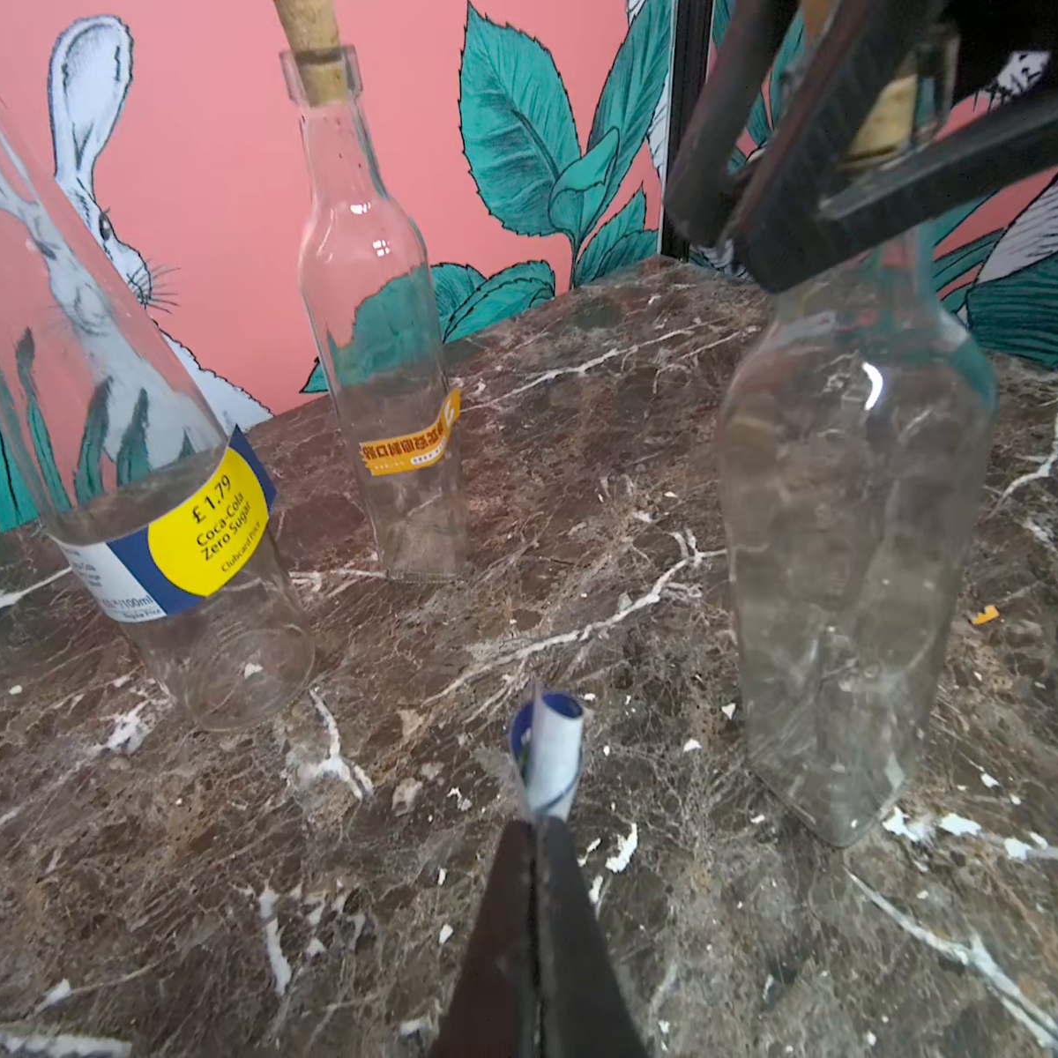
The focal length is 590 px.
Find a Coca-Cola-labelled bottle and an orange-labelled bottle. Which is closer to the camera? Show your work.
Coca-Cola-labelled bottle: at (134, 441), depth ≈ 21.9 cm
Orange-labelled bottle: at (386, 301), depth ≈ 27.2 cm
Comparison: 21.9 < 27.2
Closer: Coca-Cola-labelled bottle
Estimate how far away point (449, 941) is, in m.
0.234
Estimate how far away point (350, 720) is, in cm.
30.9
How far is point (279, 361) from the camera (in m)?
0.568
